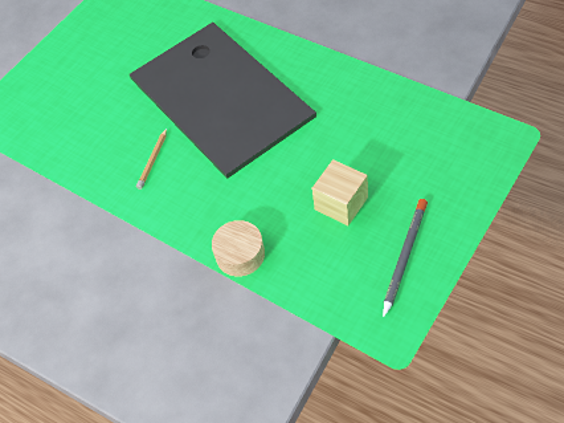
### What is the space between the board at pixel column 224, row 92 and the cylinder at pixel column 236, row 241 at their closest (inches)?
3 inches

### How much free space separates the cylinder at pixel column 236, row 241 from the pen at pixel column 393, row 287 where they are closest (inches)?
5 inches

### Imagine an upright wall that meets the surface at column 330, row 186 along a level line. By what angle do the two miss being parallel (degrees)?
89°

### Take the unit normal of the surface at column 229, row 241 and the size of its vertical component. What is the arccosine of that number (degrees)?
0°

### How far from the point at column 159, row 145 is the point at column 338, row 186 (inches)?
9 inches

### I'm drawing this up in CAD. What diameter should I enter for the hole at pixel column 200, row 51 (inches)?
1 inch

